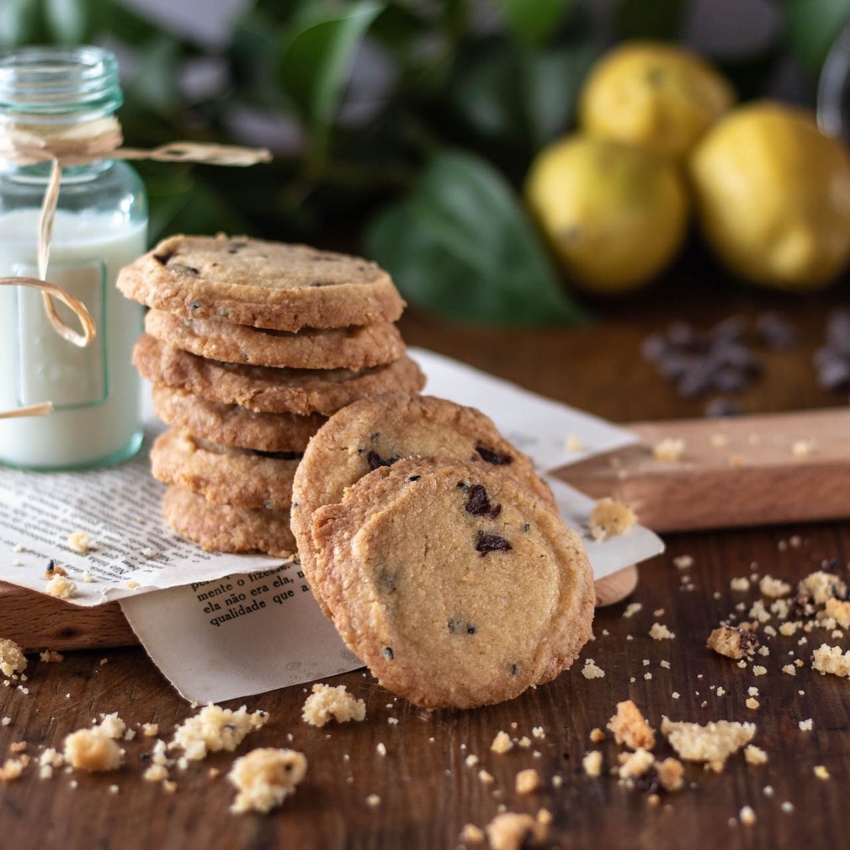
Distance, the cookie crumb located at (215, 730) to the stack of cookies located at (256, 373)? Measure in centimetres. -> Looks like 8.2 centimetres.
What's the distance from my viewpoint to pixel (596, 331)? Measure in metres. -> That's 0.624 metres.
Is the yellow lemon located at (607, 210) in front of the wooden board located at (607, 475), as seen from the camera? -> no
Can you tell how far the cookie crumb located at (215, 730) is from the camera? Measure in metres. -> It's 0.378 metres away.
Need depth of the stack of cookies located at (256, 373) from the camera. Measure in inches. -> Around 16.3 inches.
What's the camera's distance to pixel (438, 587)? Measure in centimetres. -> Approximately 38.7 centimetres.
